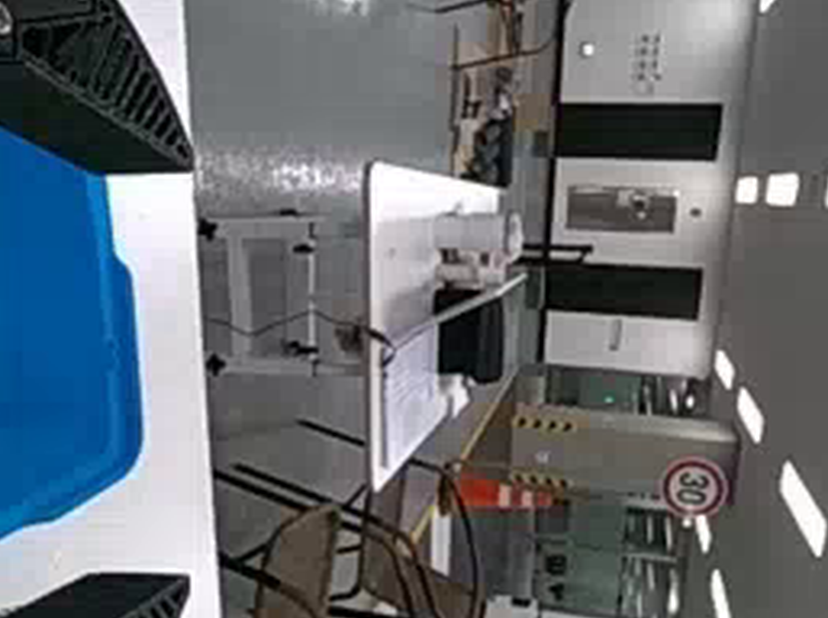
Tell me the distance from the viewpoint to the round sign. 5.00 metres
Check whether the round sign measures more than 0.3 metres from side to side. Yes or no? Yes
